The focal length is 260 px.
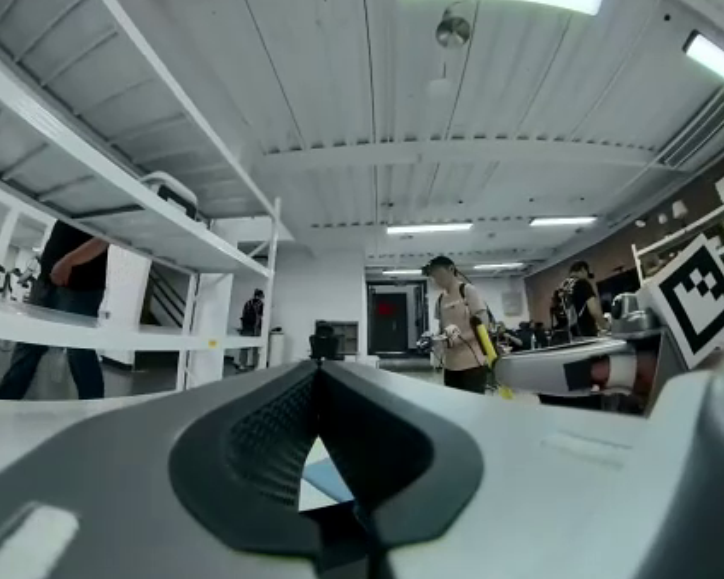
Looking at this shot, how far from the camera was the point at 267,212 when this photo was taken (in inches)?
60.13

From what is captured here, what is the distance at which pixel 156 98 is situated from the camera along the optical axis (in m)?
0.567

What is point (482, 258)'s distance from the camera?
5.723 meters

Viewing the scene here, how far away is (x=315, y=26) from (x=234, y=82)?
0.772m

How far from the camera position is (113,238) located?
2.840 ft

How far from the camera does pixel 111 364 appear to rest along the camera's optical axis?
2489mm

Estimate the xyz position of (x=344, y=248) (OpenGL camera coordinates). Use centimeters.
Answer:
(-35.0, 82.0, -513.5)

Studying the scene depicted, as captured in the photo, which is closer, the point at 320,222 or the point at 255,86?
the point at 255,86

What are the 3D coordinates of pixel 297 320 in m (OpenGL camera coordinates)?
(-1.211, -0.614, -4.890)

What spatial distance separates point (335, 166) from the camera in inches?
91.55

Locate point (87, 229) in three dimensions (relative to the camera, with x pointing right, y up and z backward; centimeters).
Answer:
(-118.4, 20.6, -71.8)

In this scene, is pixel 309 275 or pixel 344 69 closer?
pixel 344 69

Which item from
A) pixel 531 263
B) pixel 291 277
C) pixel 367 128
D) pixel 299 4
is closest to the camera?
pixel 299 4

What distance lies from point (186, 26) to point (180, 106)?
1.123 meters

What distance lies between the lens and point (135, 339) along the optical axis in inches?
21.78

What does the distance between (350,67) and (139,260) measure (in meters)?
3.448

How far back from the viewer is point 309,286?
5.000 metres

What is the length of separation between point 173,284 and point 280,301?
81.21 inches

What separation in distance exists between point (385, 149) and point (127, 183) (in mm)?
2274

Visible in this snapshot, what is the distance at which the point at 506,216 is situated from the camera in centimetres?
399.1

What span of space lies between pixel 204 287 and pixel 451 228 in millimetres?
3147

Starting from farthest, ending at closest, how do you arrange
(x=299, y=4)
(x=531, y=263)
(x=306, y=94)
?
(x=531, y=263) > (x=306, y=94) > (x=299, y=4)

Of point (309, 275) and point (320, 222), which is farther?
point (309, 275)
